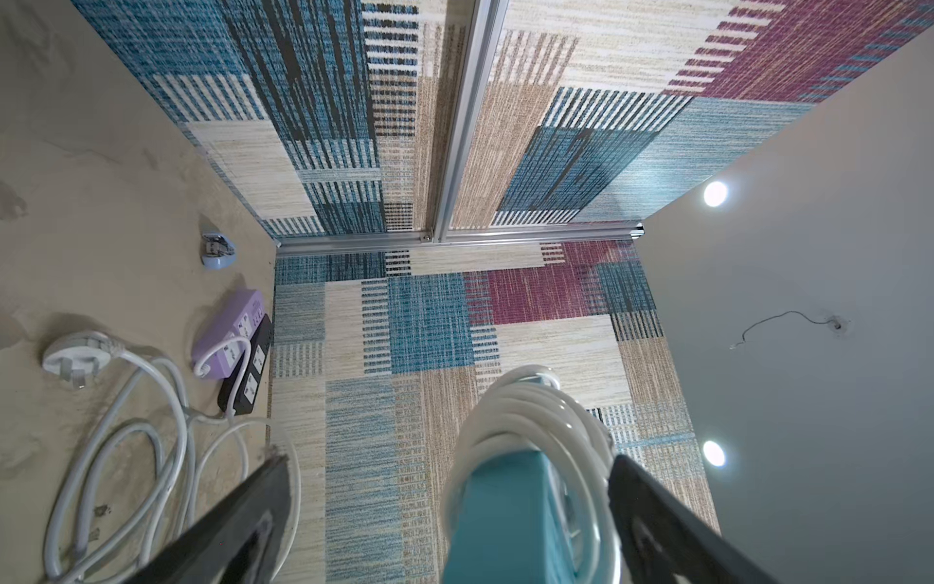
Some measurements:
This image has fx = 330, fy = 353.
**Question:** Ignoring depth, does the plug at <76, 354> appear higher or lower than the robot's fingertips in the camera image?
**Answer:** Higher.

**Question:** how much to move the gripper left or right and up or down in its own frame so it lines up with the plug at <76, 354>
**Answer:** 0.283 m left, 0.067 m down.

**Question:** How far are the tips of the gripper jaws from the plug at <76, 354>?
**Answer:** 0.320 m.

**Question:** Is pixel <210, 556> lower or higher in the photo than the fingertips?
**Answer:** Lower.

